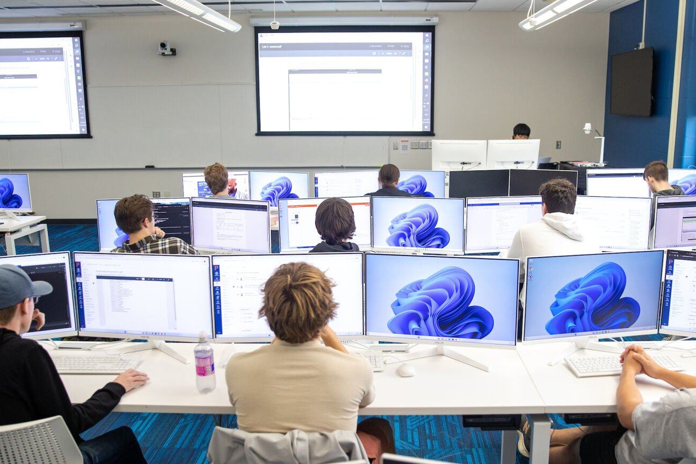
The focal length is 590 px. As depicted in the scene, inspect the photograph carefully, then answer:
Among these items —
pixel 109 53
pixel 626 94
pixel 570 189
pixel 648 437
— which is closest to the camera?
pixel 648 437

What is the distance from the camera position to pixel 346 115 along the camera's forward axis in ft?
26.7

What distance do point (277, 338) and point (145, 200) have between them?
1564mm

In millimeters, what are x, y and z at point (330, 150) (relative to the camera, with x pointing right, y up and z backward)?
(-238, 1126, -8212)

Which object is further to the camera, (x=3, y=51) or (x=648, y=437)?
(x=3, y=51)

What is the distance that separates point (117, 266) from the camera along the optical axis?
8.12ft

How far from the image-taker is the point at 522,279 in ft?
11.1

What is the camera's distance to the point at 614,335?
7.89 feet

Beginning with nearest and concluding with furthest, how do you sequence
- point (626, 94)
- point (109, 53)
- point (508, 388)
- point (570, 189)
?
point (508, 388)
point (570, 189)
point (626, 94)
point (109, 53)

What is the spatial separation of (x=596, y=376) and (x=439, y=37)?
652 centimetres

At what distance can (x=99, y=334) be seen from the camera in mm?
2540

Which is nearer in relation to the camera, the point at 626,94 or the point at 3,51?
the point at 626,94

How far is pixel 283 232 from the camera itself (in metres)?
4.14

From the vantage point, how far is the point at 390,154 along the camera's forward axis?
8.18 meters

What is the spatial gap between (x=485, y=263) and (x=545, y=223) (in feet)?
3.01

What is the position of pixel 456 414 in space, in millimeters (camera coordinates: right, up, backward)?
(367, -613, -1964)

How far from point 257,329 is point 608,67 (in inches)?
282

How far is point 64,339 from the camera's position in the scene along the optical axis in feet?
10.4

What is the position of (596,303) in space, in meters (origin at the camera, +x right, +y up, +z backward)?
(1.01, -0.29, -2.36)

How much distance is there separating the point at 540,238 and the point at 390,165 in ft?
6.29

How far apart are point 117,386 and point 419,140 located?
6.48 m

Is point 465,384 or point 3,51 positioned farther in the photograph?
point 3,51

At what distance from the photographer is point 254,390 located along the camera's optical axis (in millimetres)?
1649
